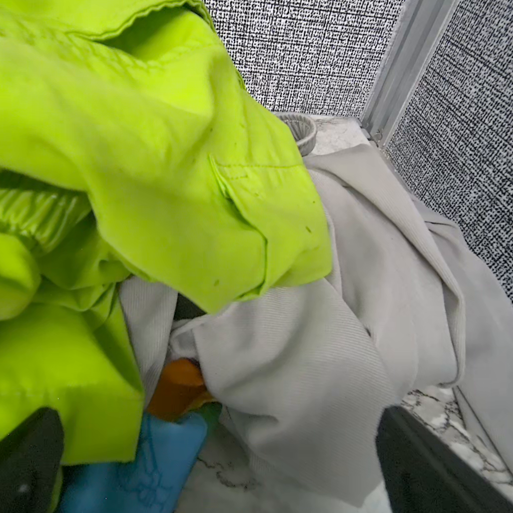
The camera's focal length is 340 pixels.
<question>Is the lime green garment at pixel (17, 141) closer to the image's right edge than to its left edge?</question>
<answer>no</answer>
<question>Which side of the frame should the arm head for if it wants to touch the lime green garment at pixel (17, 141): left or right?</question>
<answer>left</answer>
